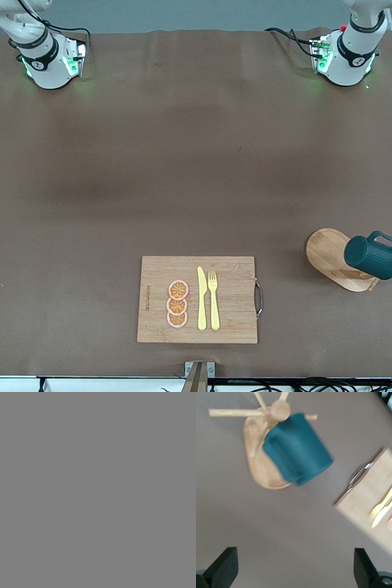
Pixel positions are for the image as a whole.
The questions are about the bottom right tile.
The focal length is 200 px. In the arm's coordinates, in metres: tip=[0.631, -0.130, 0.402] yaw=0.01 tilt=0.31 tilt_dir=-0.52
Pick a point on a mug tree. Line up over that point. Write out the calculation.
Mug tree: pixel (264, 465)
Spot straight below the gripper: (265, 474)
Gap right in the image ~ -0.002 m
Gap up in the image ~ 0.025 m
Image right, in the arm's axes = (cos(yaw), sin(yaw)) = (cos(0.01), sin(0.01)) = (1.000, 0.010)
Image up, in the arm's axes = (-sin(yaw), cos(yaw)) = (-0.010, 1.000)
Move = gap right * image right + gap up * image up = -0.002 * (1.000, 0.010) + 0.025 * (-0.010, 1.000) = (-0.002, 0.025) m
Target = tip + move = (0.631, -0.130) + (-0.002, 0.025) = (0.629, -0.105) m
Length of the move = sqrt((-0.002)**2 + 0.025**2) = 0.025 m
Lined up to begin with (within 0.02 m)? 0.025 >= 0.02, so no
